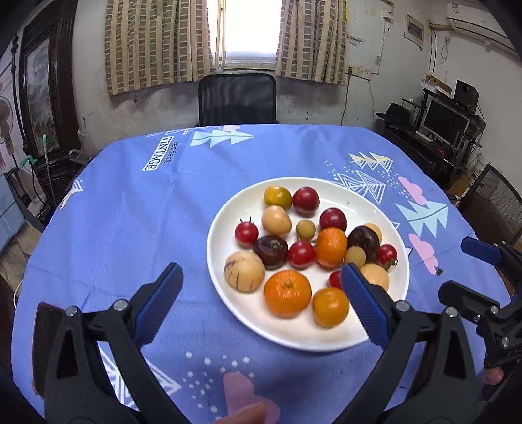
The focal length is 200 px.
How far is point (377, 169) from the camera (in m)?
0.420
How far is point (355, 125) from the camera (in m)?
1.370
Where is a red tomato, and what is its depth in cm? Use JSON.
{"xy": [301, 253], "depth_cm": 21.3}
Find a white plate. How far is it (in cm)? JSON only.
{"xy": [299, 333], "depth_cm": 16.2}
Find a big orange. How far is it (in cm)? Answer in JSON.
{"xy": [287, 290], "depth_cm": 16.6}
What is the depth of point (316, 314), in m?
0.163
